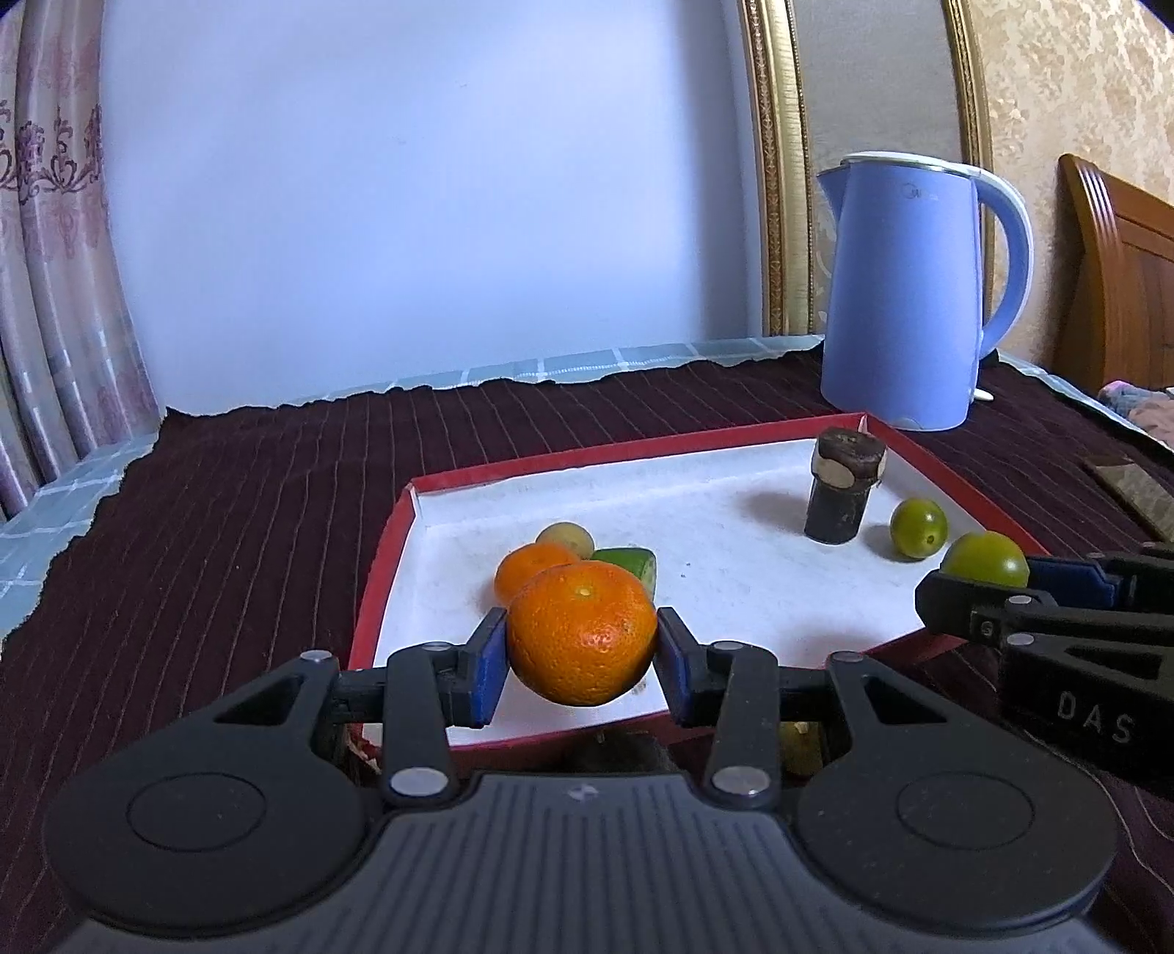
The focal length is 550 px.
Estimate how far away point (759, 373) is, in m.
0.526
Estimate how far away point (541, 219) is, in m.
0.774
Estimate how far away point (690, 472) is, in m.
0.344
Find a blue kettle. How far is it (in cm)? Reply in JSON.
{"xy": [907, 339], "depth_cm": 37.8}
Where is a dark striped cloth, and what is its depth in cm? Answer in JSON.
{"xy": [230, 555], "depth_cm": 32.5}
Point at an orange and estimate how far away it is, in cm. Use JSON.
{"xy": [580, 627], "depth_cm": 12.9}
